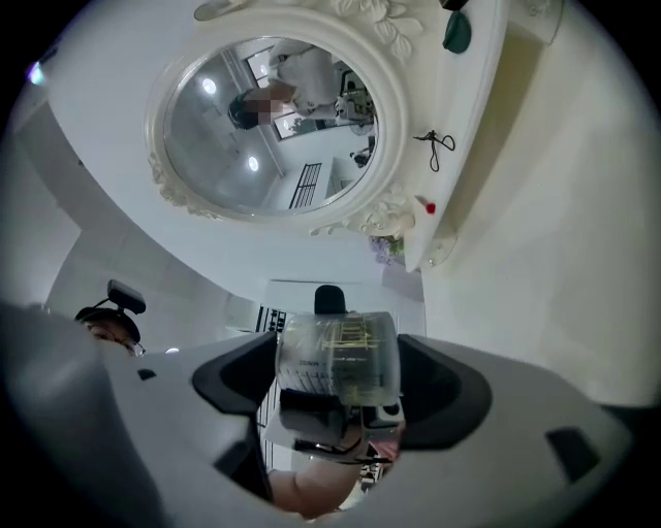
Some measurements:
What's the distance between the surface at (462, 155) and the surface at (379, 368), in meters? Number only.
0.252
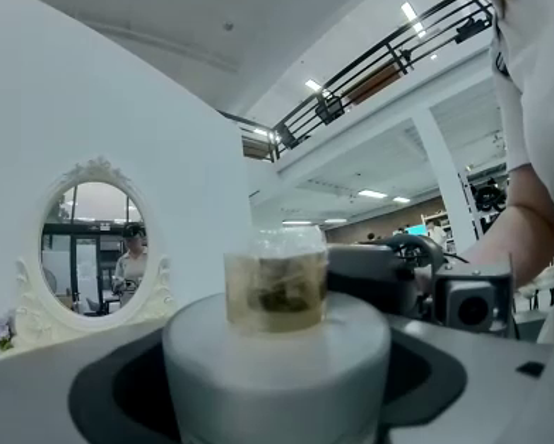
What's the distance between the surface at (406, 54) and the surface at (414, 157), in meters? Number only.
1.812
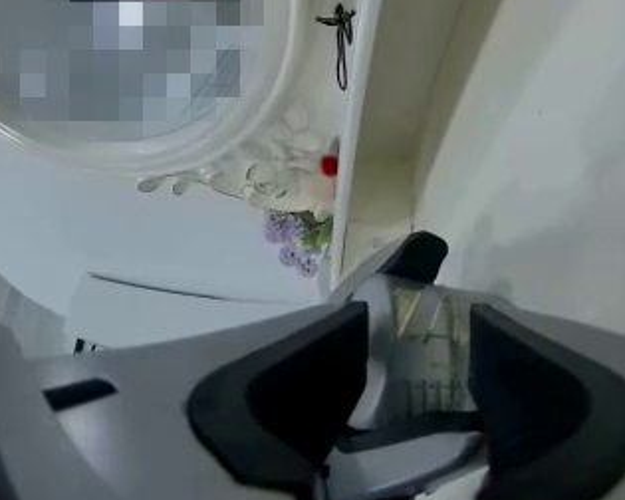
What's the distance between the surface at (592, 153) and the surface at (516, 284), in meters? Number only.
0.080
